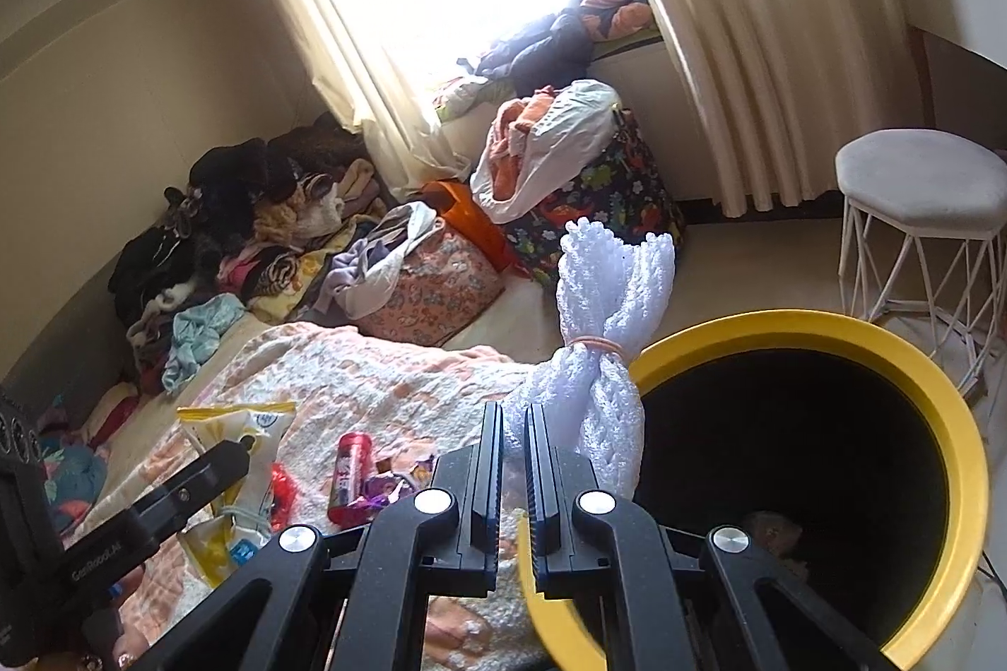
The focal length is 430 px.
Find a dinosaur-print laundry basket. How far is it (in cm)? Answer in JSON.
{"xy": [620, 191], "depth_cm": 108.7}
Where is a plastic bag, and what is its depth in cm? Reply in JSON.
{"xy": [576, 128], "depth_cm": 101.2}
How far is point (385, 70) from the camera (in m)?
1.51
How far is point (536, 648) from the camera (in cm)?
21.2
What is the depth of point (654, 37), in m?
1.05
